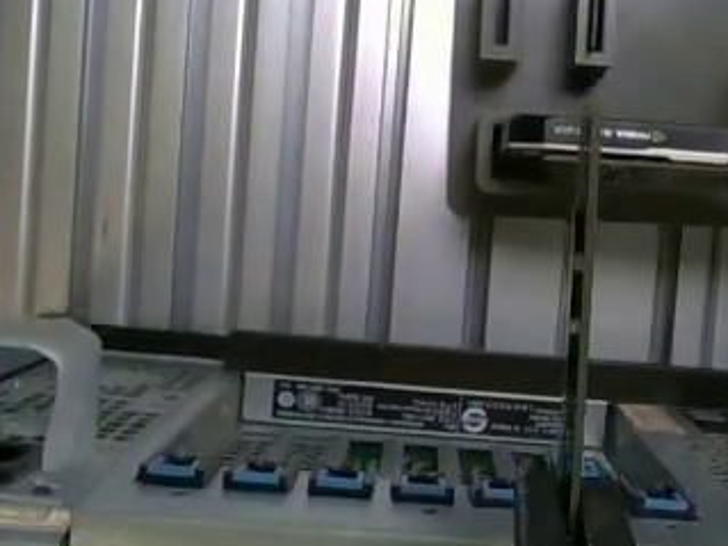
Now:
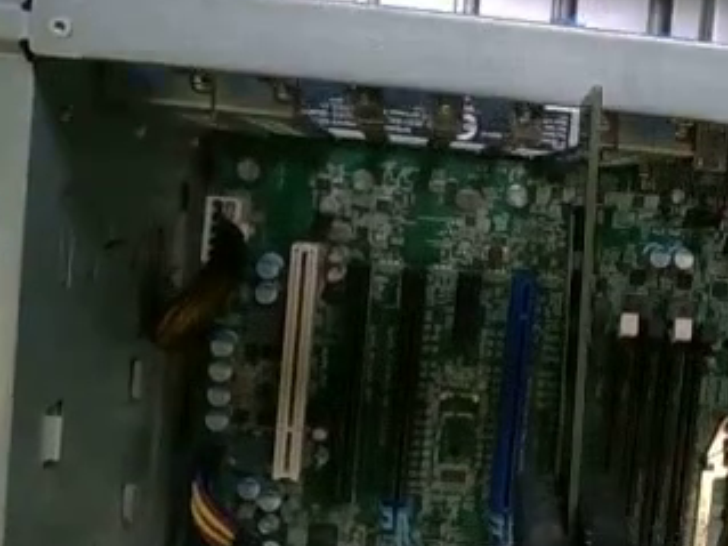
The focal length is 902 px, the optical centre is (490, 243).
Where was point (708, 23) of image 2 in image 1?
[714, 288]
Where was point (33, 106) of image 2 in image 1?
out of view
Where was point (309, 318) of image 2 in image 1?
out of view
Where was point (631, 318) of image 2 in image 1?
out of view
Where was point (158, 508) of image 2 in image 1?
out of view
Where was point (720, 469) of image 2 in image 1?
out of view
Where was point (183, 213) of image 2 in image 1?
hidden
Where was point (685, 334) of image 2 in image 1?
out of view
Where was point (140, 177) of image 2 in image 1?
out of view
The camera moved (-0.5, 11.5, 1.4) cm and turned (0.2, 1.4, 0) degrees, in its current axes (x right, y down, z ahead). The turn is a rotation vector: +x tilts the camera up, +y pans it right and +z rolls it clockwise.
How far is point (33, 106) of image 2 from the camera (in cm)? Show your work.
Match in image 1: out of view, so can't triangulate
Estimated depth ~ 18.4 cm
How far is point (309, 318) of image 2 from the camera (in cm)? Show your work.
Match in image 1: out of view, so can't triangulate
Estimated depth ~ 33.3 cm
